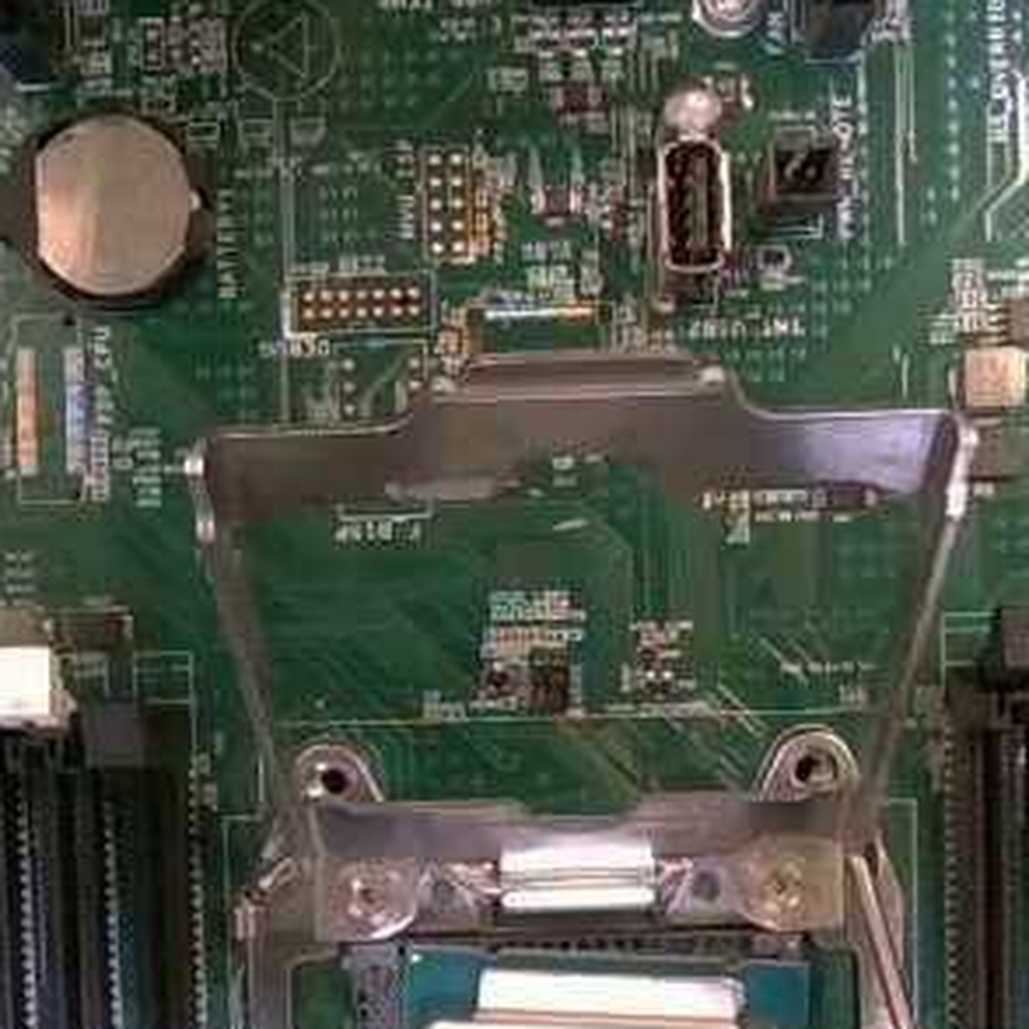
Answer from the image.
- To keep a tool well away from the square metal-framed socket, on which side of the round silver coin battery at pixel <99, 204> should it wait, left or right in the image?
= left
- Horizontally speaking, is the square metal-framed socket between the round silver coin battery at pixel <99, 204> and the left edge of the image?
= no
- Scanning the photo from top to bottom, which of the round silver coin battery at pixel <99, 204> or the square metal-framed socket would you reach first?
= the round silver coin battery
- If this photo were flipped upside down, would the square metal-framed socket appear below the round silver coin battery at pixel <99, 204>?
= no
